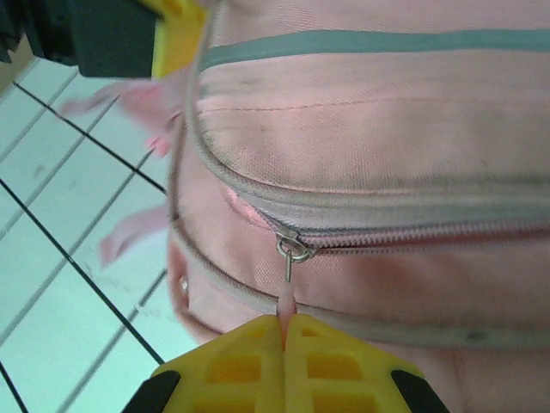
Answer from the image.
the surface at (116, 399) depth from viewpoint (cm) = 24.1
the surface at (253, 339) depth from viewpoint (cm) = 7.7
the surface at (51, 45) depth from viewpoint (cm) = 15.8
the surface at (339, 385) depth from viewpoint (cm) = 5.8
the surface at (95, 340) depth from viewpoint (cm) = 26.5
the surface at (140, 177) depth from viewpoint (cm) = 31.7
